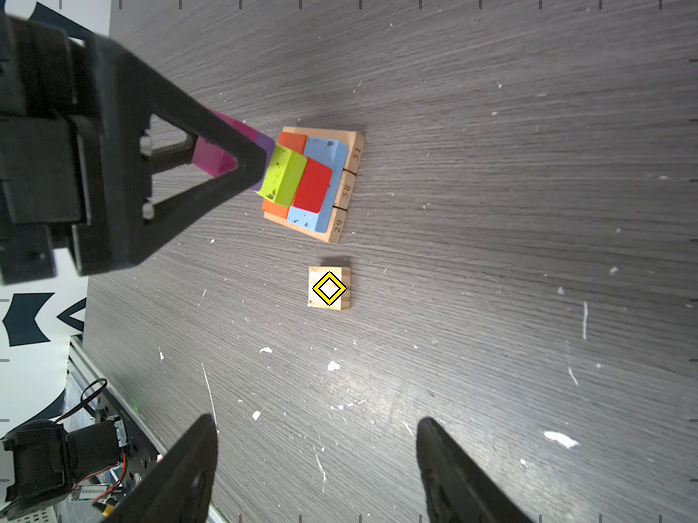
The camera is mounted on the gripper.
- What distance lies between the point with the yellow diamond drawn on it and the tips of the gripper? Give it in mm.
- It measures 127 millimetres.
